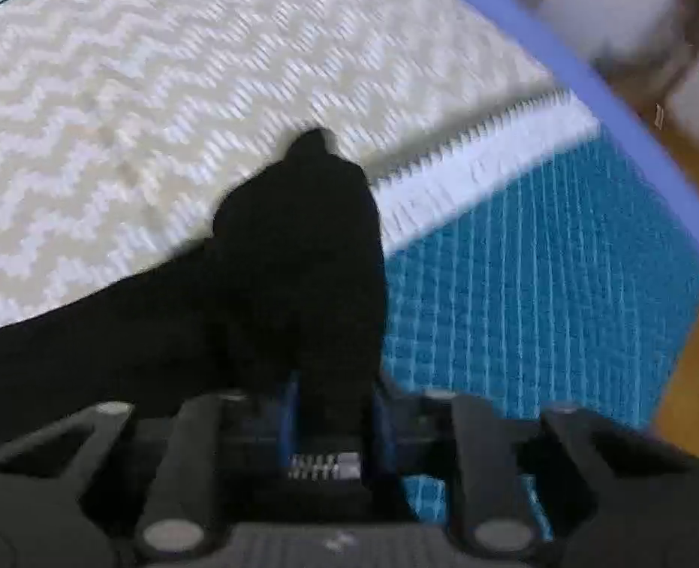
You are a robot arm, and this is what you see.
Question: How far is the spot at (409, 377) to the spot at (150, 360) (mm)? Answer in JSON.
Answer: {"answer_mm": 123}

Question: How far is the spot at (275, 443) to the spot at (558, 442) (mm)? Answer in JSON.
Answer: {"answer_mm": 48}

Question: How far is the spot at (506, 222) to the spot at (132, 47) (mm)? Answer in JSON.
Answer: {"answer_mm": 265}

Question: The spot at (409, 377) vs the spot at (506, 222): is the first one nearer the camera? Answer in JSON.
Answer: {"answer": true}

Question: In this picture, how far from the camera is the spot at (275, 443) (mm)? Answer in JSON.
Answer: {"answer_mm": 95}

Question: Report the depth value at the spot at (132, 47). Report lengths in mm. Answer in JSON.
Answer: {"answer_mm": 320}

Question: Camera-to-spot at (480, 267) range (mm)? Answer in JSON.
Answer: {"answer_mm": 315}

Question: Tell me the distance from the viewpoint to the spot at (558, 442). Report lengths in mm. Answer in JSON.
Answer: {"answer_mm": 83}

